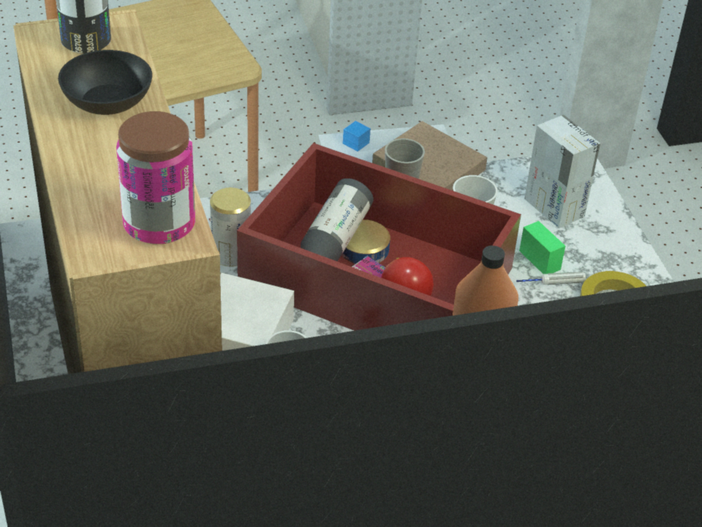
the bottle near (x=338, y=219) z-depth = 221 cm
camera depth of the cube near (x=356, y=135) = 248 cm
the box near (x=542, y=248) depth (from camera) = 226 cm
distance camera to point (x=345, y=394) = 164 cm
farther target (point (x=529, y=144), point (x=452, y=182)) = point (x=529, y=144)
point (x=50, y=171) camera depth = 163 cm
